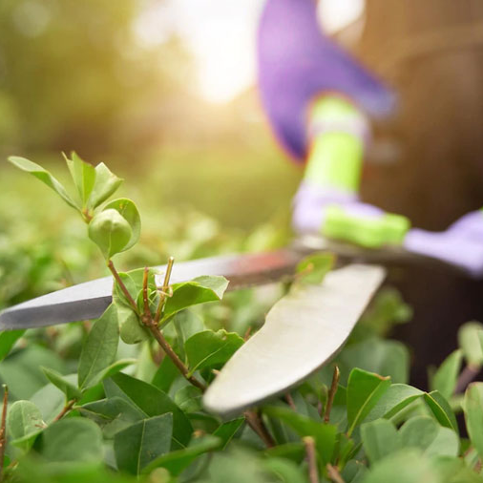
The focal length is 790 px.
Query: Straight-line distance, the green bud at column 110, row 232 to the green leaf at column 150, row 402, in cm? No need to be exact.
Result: Roughly 8 cm
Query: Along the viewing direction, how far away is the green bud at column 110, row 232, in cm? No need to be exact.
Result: Roughly 35 cm
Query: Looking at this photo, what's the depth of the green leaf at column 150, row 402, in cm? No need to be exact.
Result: Roughly 36 cm
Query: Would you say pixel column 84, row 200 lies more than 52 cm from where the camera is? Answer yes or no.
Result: No
